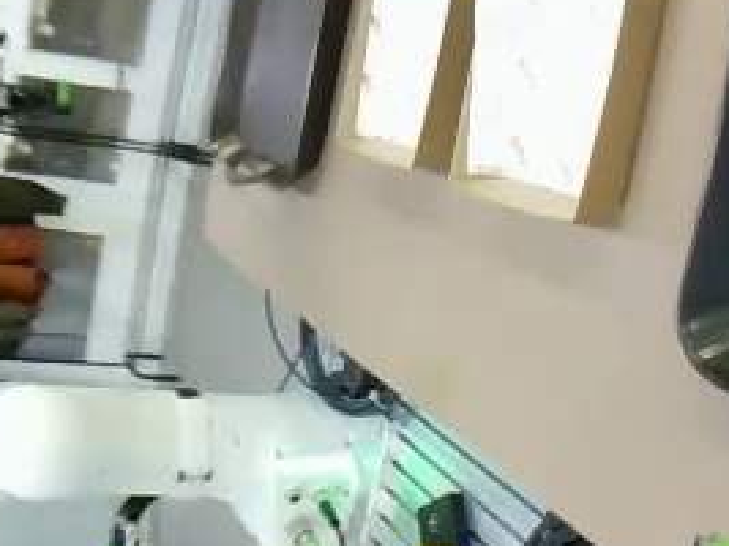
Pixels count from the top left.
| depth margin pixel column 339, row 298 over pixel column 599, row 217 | 29 centimeters. |
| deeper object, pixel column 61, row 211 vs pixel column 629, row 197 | Pixel column 61, row 211. |
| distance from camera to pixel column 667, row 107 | 46 centimeters. |
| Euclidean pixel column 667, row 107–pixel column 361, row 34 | 38 centimeters. |
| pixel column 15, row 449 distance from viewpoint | 88 centimeters. |
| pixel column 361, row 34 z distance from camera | 79 centimeters. |
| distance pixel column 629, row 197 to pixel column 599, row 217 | 2 centimeters. |
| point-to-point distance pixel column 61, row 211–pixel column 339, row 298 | 358 centimeters. |
